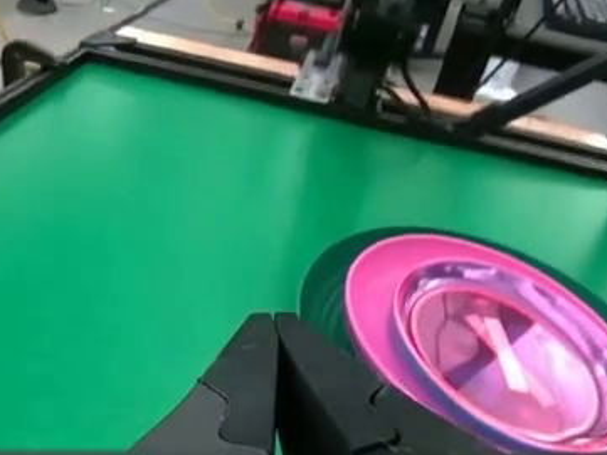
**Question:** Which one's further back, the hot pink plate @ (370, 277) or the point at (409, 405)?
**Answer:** the hot pink plate @ (370, 277)

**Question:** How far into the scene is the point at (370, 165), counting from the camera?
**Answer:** 67.4 cm

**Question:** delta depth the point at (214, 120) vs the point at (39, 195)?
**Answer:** 20.4 cm

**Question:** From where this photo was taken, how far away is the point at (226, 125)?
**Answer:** 68.7 cm

